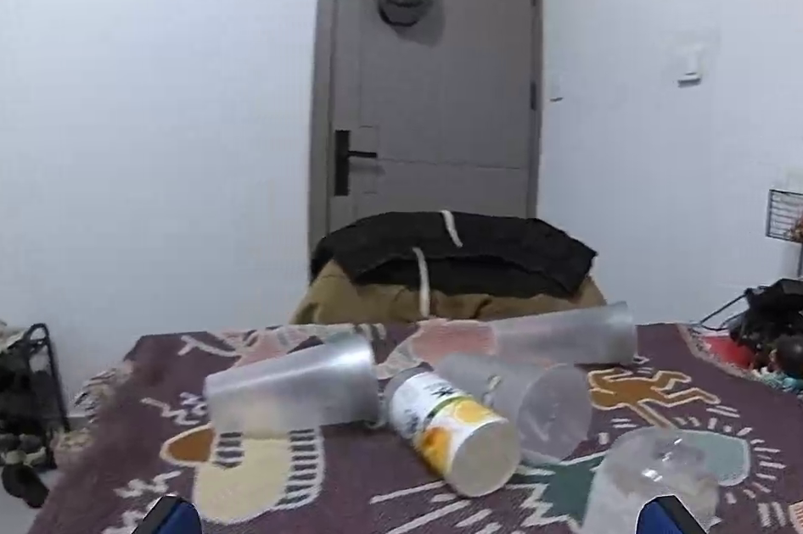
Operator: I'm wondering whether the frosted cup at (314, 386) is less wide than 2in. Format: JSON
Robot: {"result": false}
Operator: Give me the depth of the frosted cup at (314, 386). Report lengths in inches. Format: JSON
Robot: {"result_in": 18}
